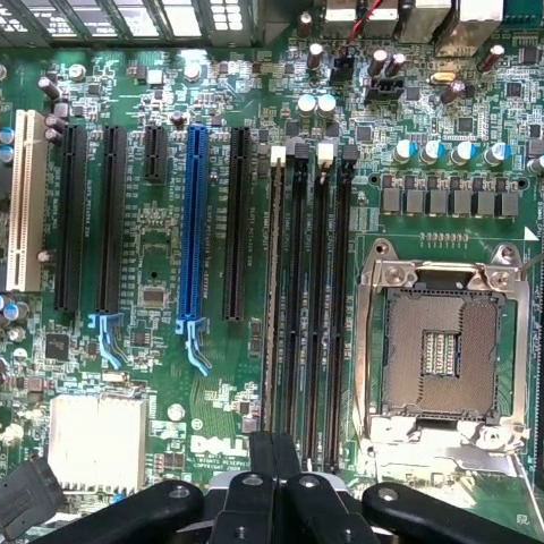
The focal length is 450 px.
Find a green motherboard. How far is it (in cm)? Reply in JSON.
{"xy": [204, 402], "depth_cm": 21.4}
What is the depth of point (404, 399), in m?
0.204
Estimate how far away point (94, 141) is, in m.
0.221
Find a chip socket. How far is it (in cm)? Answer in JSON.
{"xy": [441, 334], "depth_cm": 20.4}
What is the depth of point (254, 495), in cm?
10.0
